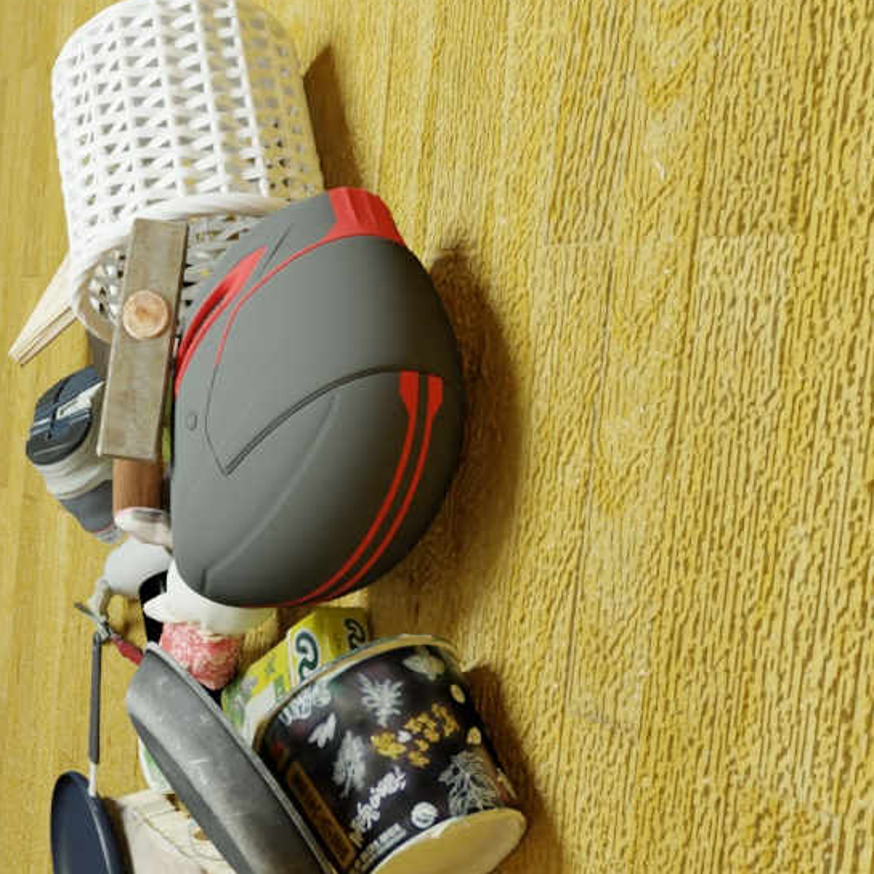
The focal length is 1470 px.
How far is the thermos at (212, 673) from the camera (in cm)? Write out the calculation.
Edge pixels: (171, 572), (172, 793)
Actual size across the view ≈ 17.3 cm
Apparent size = √((172 - 171)² + (793 - 572)²) = 221 px
Distance = focal length · actual size / apparent size = 1470 · 17.3 / 221 = 115.1 cm
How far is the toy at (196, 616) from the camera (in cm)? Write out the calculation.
Edge pixels: (116, 512), (252, 632)
Actual size across the view ≈ 13.0 cm
Apparent size = √((252 - 116)² + (632 - 512)²) = 181 px
Distance = focal length · actual size / apparent size = 1470 · 13.0 / 181 = 105.6 cm
